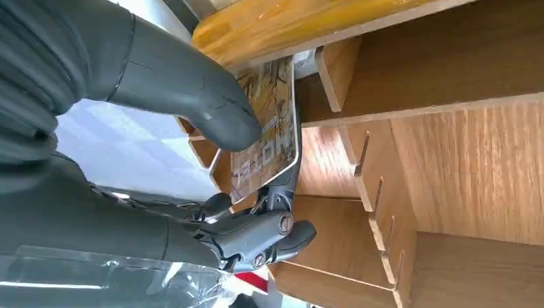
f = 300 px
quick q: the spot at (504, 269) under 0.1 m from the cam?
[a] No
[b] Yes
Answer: [a] No
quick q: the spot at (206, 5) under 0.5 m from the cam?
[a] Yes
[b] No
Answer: [a] Yes
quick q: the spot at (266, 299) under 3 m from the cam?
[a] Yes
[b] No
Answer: [a] Yes
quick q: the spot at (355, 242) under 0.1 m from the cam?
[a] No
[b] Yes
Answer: [a] No
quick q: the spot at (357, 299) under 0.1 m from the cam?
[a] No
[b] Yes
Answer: [a] No
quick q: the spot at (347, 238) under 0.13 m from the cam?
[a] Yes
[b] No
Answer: [b] No
